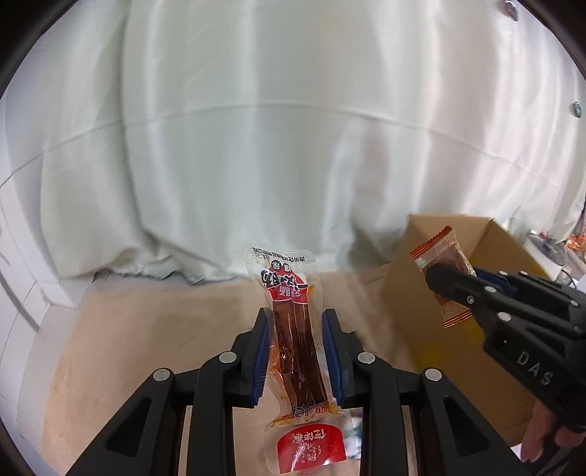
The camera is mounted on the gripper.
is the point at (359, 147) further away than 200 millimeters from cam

yes

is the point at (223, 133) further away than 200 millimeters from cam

yes

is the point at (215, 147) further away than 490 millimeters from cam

no

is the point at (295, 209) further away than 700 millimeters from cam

no

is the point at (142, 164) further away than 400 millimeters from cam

no

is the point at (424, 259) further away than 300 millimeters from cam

no

